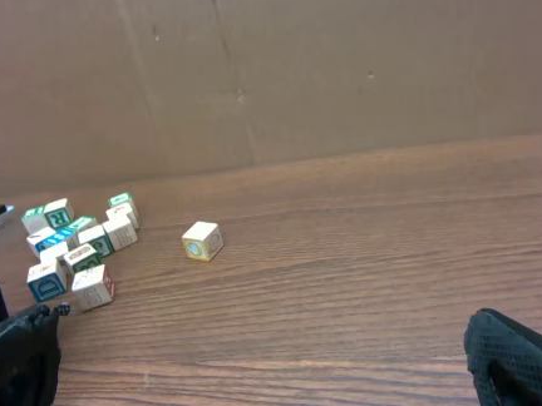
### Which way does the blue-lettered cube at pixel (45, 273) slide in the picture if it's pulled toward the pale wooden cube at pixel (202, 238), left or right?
Right.

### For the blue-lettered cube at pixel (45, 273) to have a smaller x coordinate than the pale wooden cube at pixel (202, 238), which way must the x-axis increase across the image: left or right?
Right.

